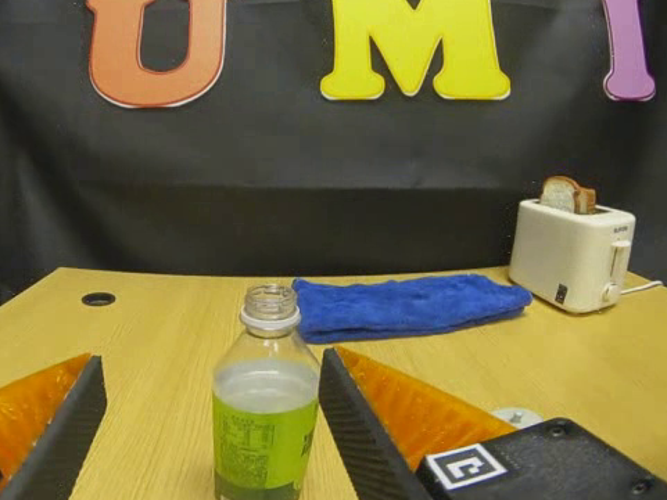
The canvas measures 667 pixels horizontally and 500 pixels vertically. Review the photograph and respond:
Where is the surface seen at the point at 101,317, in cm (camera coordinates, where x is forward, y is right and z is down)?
(52.1, -29.5, 11.2)

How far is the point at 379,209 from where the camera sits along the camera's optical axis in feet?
2.351

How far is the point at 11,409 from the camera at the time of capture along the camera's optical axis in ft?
0.300

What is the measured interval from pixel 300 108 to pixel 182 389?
1.642 ft

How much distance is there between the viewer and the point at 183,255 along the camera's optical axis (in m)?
0.734

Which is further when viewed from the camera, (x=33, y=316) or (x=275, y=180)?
(x=275, y=180)

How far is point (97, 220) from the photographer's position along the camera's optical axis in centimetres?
69.8

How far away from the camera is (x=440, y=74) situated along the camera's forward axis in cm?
66.7

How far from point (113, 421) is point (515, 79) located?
30.82 inches

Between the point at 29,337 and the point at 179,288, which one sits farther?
the point at 179,288

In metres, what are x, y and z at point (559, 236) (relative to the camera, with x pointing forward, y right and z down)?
(0.598, 0.337, -0.007)

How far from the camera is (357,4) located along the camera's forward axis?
0.629m

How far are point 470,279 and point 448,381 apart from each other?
0.264 metres

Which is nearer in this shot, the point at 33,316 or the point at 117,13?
the point at 33,316

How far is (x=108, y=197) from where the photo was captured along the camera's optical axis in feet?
2.236

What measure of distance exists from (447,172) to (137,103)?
0.534 metres

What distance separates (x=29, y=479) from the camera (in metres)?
0.068

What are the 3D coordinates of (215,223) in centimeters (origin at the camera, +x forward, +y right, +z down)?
(71.1, -19.3, -4.8)

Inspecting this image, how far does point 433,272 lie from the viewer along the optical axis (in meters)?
0.779

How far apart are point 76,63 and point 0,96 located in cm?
17.6

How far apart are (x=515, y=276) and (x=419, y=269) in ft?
0.561
